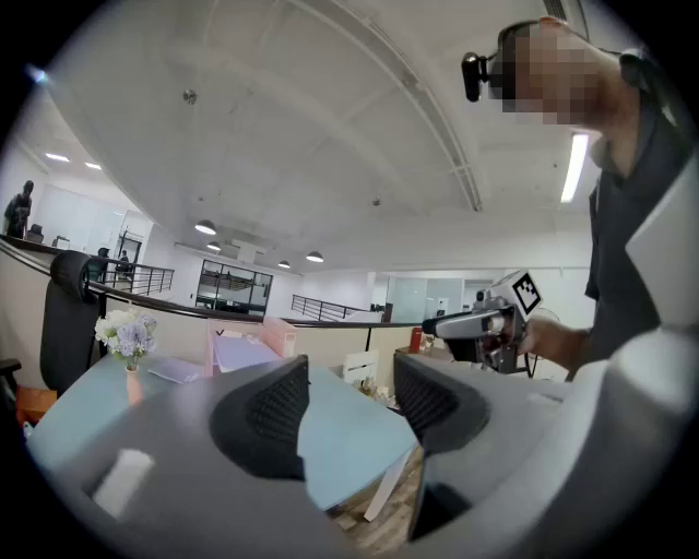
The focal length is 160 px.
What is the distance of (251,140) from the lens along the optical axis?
2.141 m

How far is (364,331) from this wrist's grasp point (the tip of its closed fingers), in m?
1.394

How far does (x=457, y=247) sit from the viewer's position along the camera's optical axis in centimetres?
327.1

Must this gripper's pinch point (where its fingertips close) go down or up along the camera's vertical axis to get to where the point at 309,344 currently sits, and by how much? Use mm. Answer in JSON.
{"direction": "down", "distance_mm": 403}

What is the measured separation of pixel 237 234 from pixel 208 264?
1.977m

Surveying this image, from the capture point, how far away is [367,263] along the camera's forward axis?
4832mm

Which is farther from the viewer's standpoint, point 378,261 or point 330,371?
point 378,261

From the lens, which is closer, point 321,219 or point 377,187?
point 377,187

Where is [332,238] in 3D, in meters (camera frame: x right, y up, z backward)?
(-0.711, 1.415, -5.841)

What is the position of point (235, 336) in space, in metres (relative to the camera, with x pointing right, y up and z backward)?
(-0.450, -0.230, -0.534)

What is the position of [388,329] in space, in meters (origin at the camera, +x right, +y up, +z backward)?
(0.387, -0.557, -1.690)

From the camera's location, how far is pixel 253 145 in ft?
7.427

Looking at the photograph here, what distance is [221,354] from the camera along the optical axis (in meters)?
0.362

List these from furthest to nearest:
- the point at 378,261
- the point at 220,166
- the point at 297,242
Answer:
the point at 297,242 > the point at 378,261 > the point at 220,166

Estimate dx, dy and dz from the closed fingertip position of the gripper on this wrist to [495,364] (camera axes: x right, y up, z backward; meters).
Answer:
(0.213, -0.081, -0.077)

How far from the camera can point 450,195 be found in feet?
10.158

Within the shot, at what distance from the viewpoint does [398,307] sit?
18.043ft

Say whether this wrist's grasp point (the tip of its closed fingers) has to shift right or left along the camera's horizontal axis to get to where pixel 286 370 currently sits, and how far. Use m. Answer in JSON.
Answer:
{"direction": "left", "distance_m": 0.039}

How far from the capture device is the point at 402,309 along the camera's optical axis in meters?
5.384

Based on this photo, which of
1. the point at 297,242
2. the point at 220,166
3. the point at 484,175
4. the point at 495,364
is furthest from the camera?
the point at 297,242

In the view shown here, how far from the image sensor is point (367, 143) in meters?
2.278

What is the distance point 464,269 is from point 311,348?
135.99 inches

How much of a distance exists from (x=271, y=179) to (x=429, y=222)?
3.904 m

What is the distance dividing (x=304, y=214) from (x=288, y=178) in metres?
1.380

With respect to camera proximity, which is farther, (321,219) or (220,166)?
(321,219)

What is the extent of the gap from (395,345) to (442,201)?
3.410 m

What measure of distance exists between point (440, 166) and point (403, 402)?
3.517m
